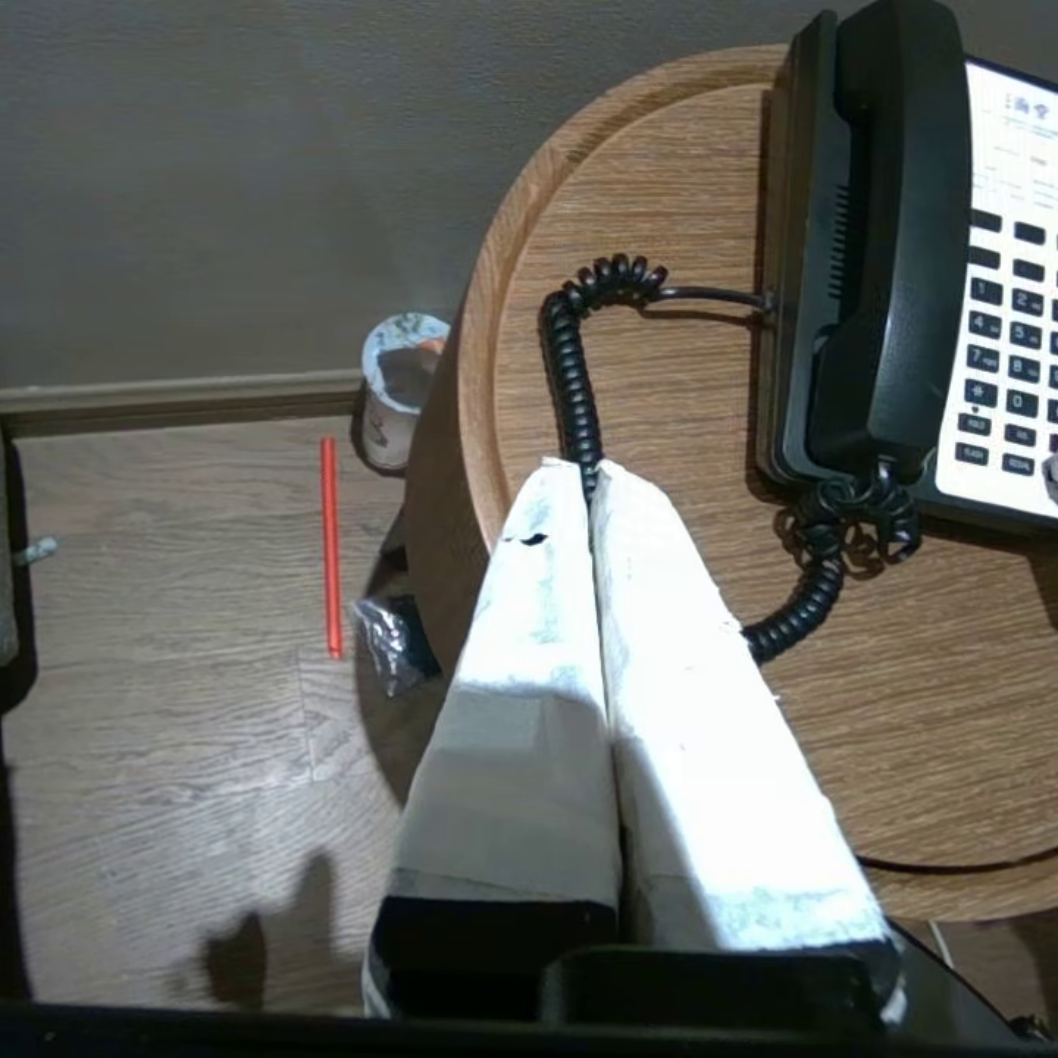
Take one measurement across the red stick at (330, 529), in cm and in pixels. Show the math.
Actual span ≈ 23.8 cm
Endpoints: (328, 437), (334, 657)
Span in the image = sqrt((334 - 328)^2 + (657 - 437)^2) = 220 px
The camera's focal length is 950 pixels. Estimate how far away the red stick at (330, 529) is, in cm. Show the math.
Depth = focal length * actual span / span in the image = 950 * 23.8 / 220 = 102.8 cm
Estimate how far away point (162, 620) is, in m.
0.927
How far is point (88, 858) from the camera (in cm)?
84.8
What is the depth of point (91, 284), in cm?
72.2
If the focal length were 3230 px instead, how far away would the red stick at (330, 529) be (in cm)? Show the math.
Depth = focal length * actual span / span in the image = 3230 * 23.8 / 220 = 349.4 cm
